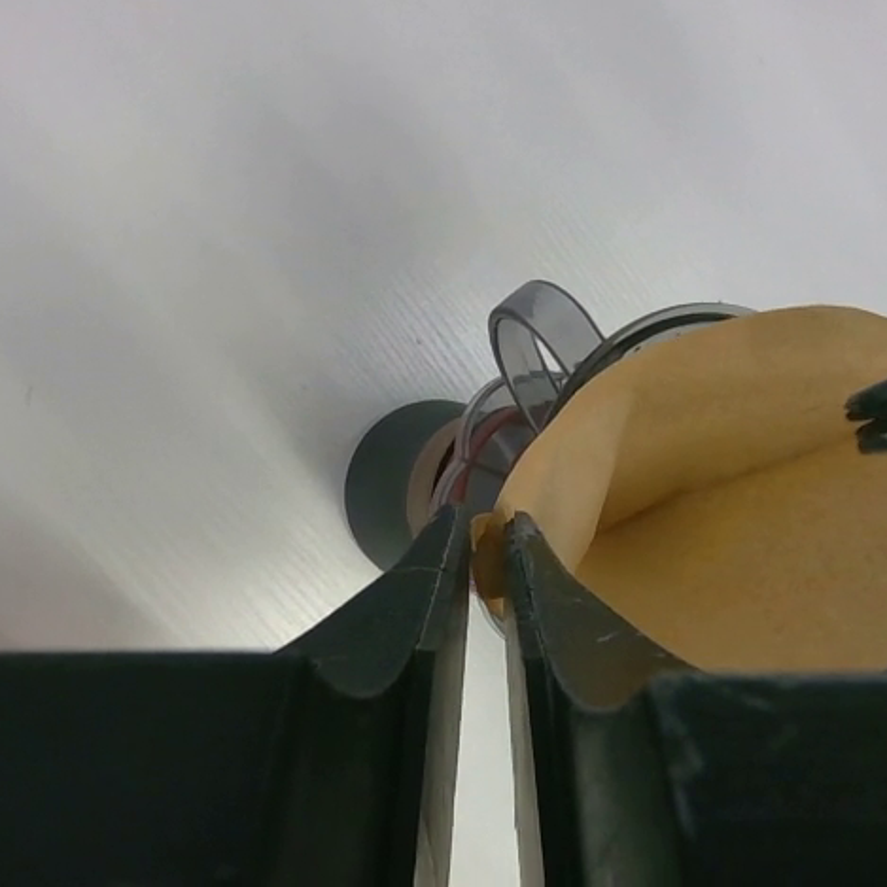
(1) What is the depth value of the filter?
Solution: Around 6.6 inches
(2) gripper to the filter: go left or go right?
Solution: Right
